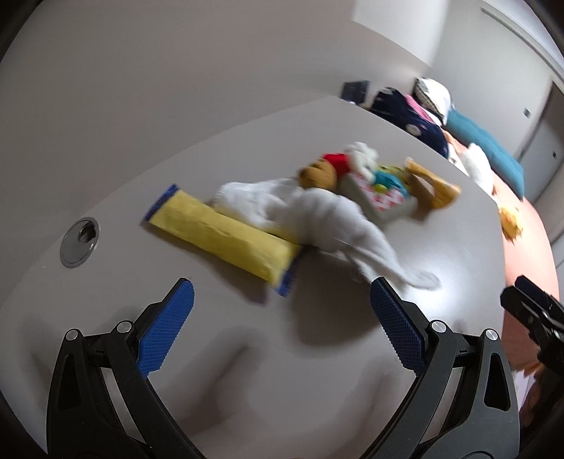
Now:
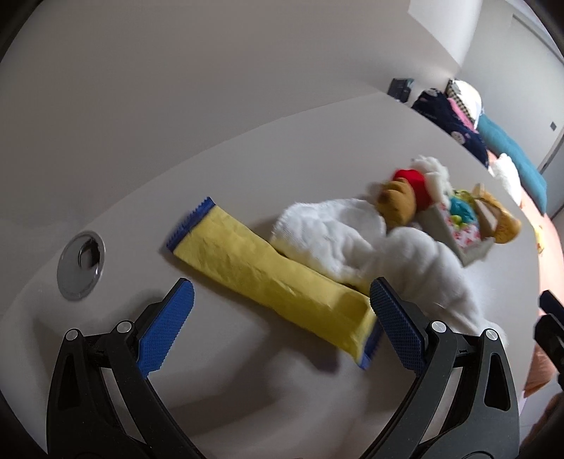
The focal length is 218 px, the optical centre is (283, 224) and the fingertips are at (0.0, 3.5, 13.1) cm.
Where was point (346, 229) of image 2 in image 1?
[269, 196]
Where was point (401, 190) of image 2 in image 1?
[319, 166]
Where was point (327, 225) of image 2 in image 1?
[254, 193]
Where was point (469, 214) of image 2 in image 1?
[394, 183]
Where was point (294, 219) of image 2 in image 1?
[230, 191]
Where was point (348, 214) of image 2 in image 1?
[277, 189]
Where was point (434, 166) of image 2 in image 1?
[359, 148]
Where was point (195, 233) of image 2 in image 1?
[164, 207]
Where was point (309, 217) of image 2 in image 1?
[241, 189]
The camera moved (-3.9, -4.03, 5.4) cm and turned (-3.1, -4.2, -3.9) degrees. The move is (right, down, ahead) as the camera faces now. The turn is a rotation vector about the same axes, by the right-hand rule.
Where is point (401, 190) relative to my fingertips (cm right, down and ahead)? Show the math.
Match in image 1: (319, 166)
Lens distortion: too large to triangulate
Estimated depth ≈ 16.0 cm
Right of the camera ≈ 9.8 cm
Down from the camera ≈ -2.9 cm
Offset = (right, down, depth) − fingertips = (9.8, -2.9, 16.0) − (0.0, 3.5, 13.1) = (9.8, -6.4, 2.9) cm
If I closed now, would that point be between the fingertips? no
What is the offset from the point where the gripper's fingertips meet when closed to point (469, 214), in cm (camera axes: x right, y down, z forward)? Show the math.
Match in image 1: (394, 183)
Lens distortion: too large to triangulate
Estimated depth ≈ 15.9 cm
Right of the camera ≈ 18.7 cm
Down from the camera ≈ -1.1 cm
Offset = (right, down, depth) − fingertips = (18.7, -1.1, 15.9) − (0.0, 3.5, 13.1) = (18.7, -4.6, 2.8) cm
If I closed now, would that point be between the fingertips? no
